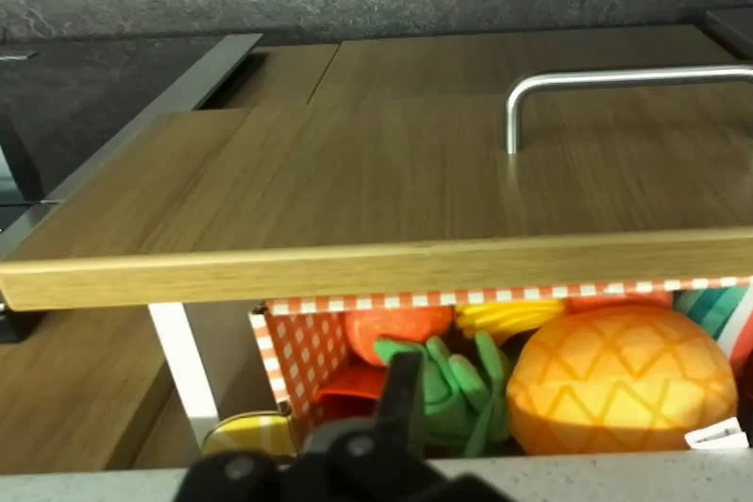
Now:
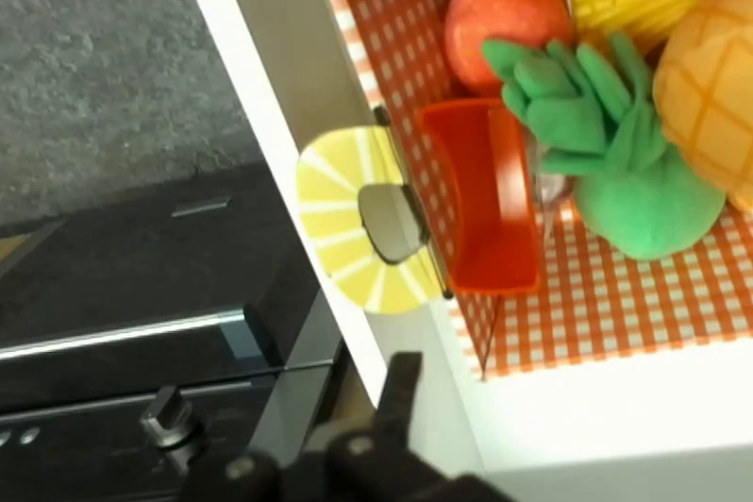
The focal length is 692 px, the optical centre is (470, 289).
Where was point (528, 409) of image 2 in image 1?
hidden
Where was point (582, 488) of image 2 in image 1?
hidden
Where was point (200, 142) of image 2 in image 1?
[13, 0]
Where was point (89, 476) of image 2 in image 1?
out of view
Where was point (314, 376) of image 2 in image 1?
hidden
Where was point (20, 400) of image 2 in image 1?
out of view
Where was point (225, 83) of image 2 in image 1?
out of view
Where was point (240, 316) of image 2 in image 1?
out of view
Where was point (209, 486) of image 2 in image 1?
on the gripper
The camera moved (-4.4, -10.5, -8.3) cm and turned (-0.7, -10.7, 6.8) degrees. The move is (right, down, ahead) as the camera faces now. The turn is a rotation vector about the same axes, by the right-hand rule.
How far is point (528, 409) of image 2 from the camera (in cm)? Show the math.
Same point in image 1: hidden, so can't triangulate
Estimated depth ≈ 47.5 cm
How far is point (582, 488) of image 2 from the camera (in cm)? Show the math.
Same point in image 1: hidden, so can't triangulate
Estimated depth ≈ 47.1 cm
